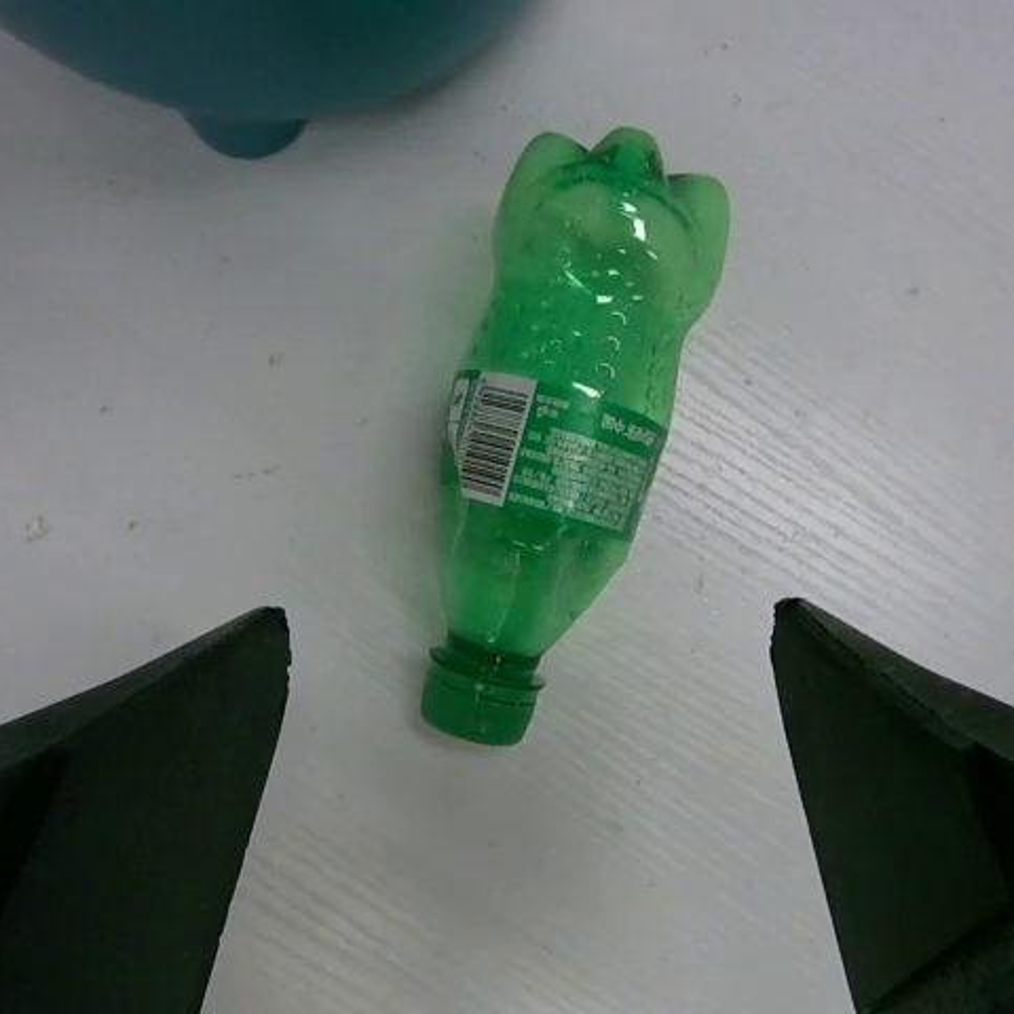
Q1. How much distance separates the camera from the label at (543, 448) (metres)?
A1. around 0.195 metres

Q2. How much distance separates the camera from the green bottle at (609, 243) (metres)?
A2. around 0.199 metres

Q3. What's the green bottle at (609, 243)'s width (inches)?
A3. around 2.1 inches

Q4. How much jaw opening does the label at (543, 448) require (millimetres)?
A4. around 30 millimetres

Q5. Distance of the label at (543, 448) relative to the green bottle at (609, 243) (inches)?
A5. around 2.0 inches

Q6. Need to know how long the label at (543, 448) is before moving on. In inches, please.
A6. around 2.1 inches

